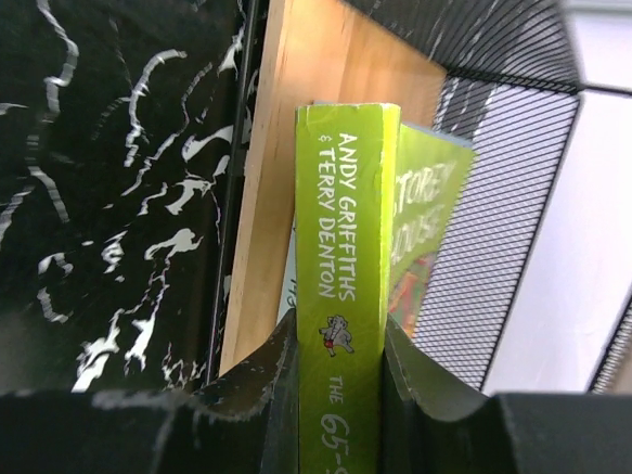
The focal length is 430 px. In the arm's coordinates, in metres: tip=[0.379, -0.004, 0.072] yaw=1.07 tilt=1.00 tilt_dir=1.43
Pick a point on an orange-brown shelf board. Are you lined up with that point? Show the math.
Orange-brown shelf board: pixel (327, 53)
Where the gripper would land if it went straight down: (236, 274)
Error right in the image: about 0.056 m
Error up in the image: about 0.077 m
Image right, in the arm's axes = (cos(yaw), sin(yaw)) = (cos(1.07), sin(1.07)) = (0.480, 0.877)
Image up, in the arm's axes = (-sin(yaw), cos(yaw)) = (-0.877, 0.480)
Move = error right * image right + error up * image up = 0.056 * (0.480, 0.877) + 0.077 * (-0.877, 0.480) = (-0.041, 0.086) m
New position = tip + move = (0.379, -0.004) + (-0.041, 0.086) = (0.338, 0.082) m
Distance to move = sqrt((-0.041)^2 + 0.086^2) = 0.095 m
Lined up (within 0.02 m)? 0.095 >= 0.02, so no
